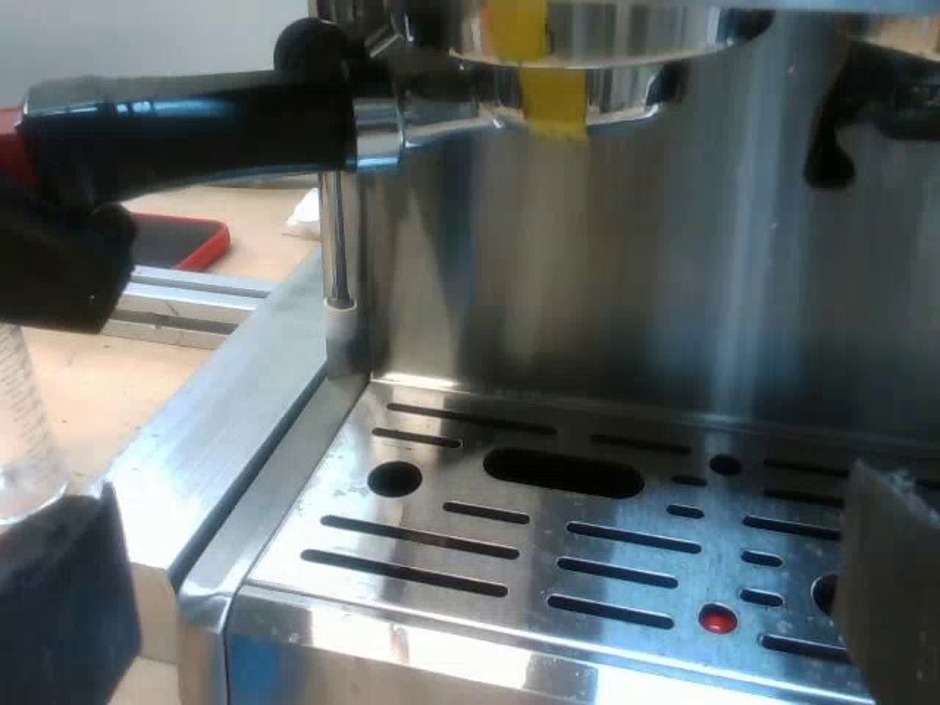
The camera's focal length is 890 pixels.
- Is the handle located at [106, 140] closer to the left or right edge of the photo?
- Left
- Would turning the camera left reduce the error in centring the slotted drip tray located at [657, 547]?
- No
